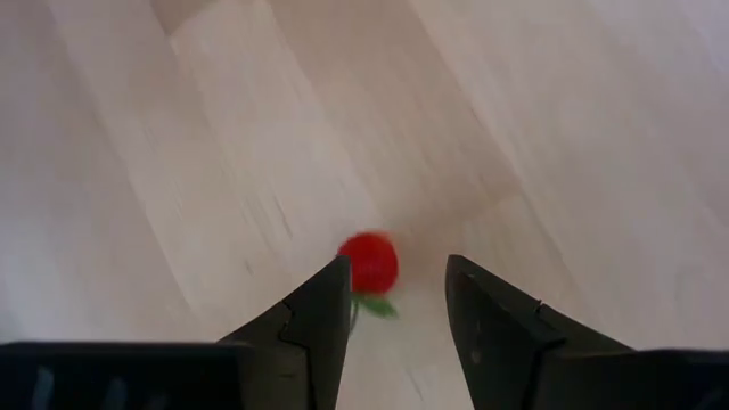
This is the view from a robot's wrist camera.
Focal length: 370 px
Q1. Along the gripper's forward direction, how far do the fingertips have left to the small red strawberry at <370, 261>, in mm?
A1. 20

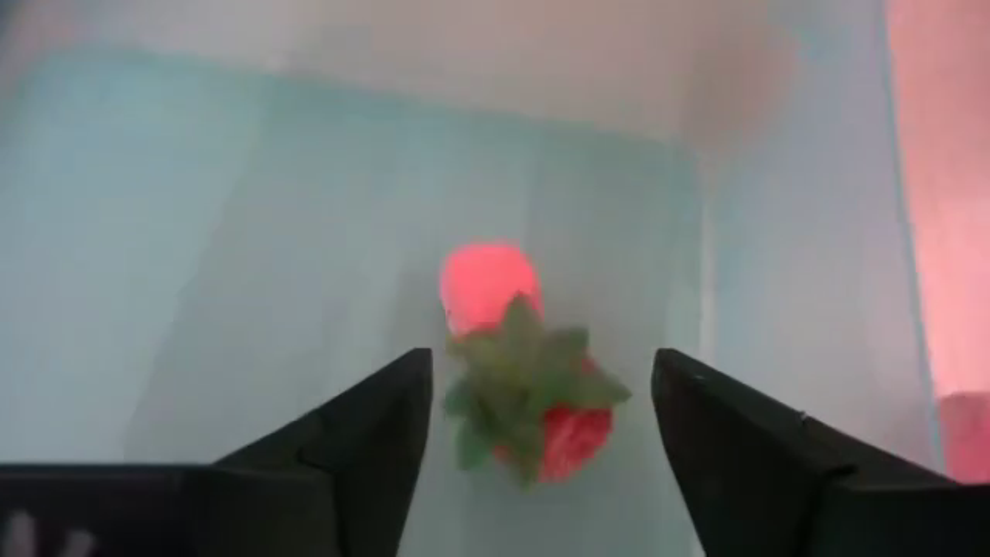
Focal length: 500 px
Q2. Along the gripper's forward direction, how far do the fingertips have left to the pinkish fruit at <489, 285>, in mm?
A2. 25

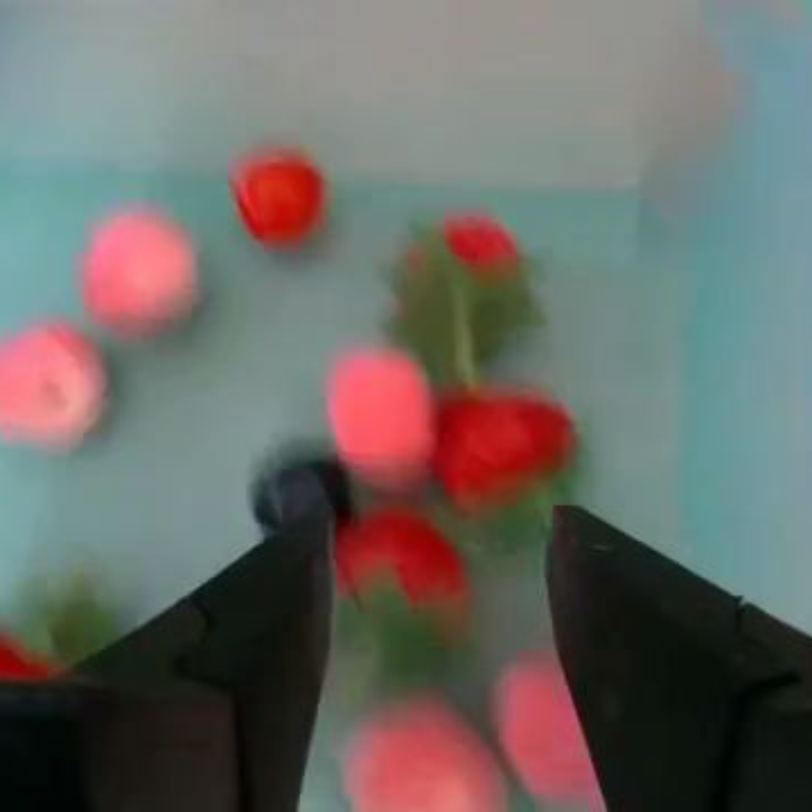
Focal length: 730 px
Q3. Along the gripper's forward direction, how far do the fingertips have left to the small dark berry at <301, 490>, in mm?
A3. 54

